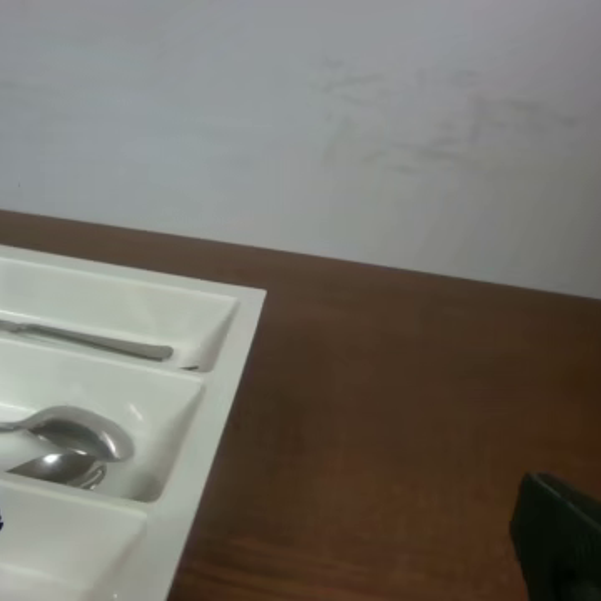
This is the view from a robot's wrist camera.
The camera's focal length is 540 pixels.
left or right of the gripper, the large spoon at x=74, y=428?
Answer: left
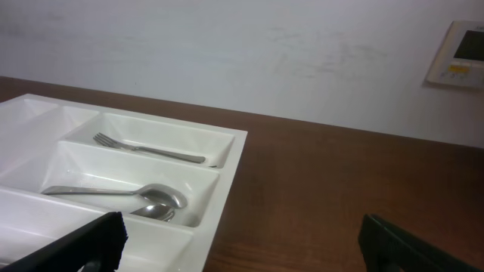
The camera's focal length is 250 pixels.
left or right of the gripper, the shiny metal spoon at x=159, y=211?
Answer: left
